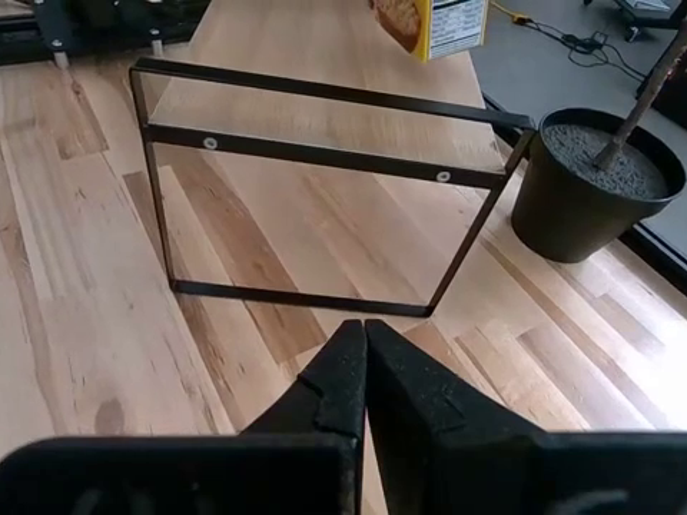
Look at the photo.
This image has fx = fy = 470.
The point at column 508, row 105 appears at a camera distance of 2353 mm.
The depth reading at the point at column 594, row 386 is 358 mm.
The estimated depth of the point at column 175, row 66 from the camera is 219 mm.
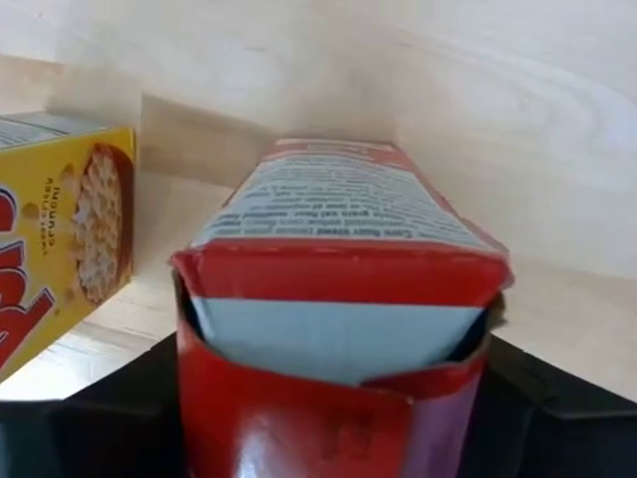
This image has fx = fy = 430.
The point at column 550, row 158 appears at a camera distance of 155 mm.
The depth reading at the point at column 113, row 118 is 173 mm.
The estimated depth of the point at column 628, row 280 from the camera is 165 mm.
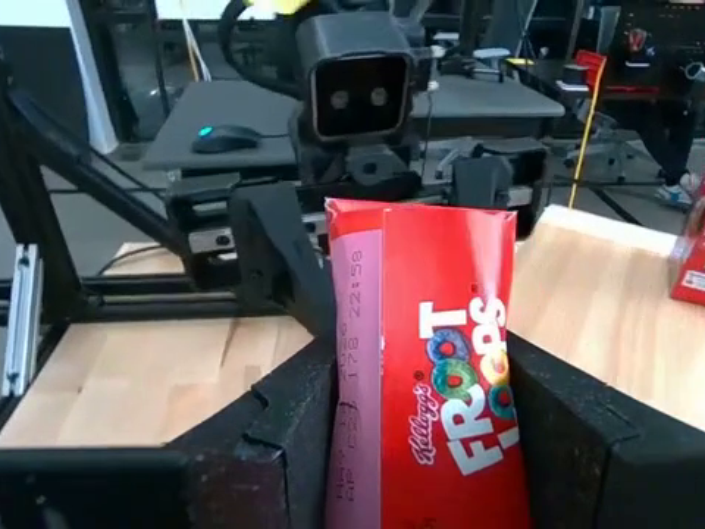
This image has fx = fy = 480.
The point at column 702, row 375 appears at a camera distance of 301 mm.
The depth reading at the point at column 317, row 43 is 198 mm.
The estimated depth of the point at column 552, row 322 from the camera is 347 mm.
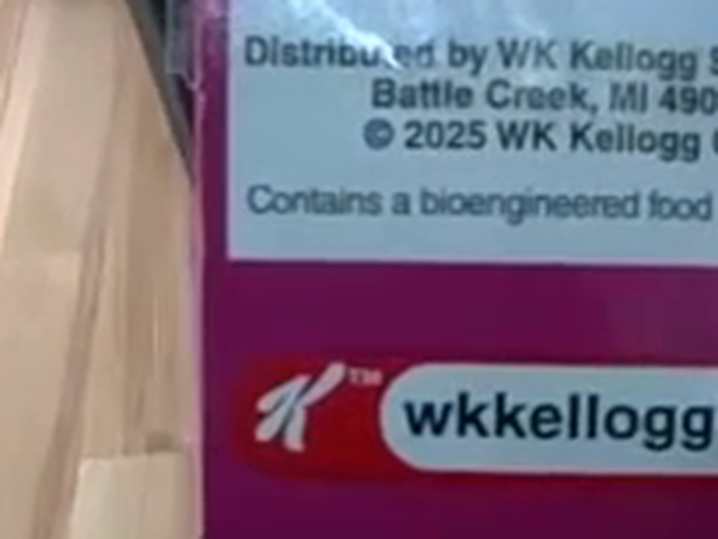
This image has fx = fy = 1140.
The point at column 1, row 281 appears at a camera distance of 453 mm.
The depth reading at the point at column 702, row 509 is 66 mm.
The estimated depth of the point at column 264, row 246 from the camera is 65 mm.
